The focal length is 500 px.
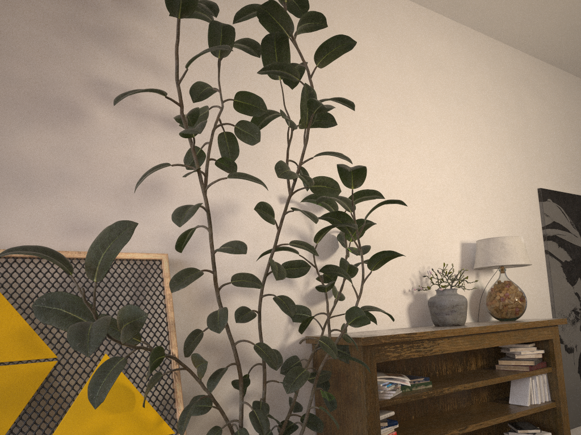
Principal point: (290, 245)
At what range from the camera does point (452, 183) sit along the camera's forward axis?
12.2 feet

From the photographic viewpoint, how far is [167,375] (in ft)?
6.96

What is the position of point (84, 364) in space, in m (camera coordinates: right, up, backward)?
(-0.86, -0.50, -2.11)

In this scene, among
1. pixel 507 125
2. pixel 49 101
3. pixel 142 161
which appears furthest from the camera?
pixel 507 125

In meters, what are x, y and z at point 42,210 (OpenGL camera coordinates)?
(-1.03, 0.14, -2.09)

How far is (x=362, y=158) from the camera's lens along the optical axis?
3208 millimetres

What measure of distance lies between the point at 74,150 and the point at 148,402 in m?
1.13

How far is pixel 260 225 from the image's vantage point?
2702mm

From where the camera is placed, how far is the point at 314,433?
272cm

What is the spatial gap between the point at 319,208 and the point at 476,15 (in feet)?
7.49

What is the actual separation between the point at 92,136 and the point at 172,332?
0.95m

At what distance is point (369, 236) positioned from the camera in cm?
315

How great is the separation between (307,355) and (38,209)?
1528 mm

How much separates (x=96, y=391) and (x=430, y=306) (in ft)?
7.05

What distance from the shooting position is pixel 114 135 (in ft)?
7.59

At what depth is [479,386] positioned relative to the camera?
9.71 feet

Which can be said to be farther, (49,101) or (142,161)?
(142,161)

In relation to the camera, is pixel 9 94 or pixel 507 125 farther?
pixel 507 125

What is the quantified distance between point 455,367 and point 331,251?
1.26 meters

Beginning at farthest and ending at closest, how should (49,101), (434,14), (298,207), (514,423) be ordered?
(434,14), (514,423), (298,207), (49,101)

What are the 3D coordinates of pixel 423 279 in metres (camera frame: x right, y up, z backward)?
(0.90, -0.23, -3.39)

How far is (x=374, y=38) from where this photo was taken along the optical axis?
11.3 ft

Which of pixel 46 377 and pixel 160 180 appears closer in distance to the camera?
pixel 46 377
